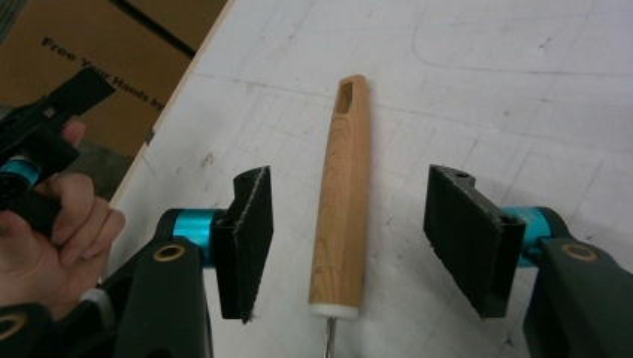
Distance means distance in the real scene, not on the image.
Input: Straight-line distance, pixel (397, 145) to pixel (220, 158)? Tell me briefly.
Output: ~16.5cm
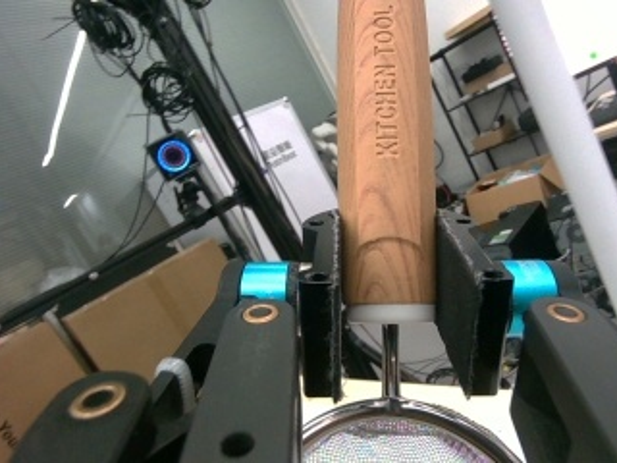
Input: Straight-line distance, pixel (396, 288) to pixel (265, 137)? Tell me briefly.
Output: ~250.9cm
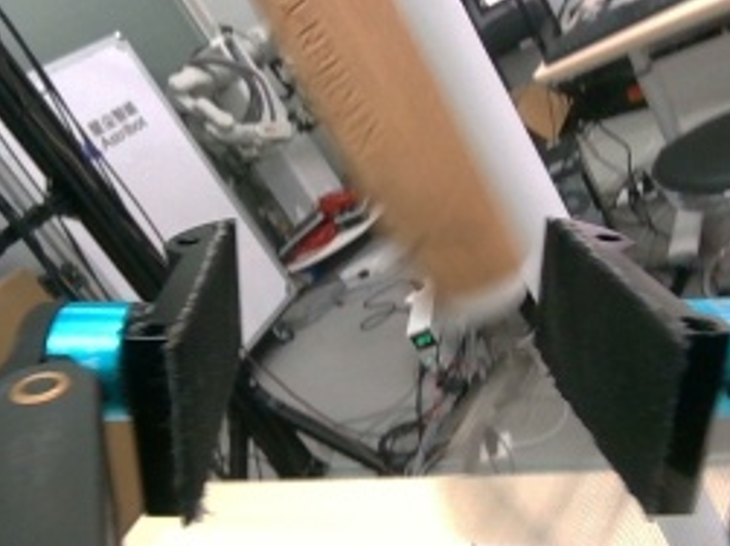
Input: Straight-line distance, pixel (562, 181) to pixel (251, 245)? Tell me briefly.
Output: ~152.5cm
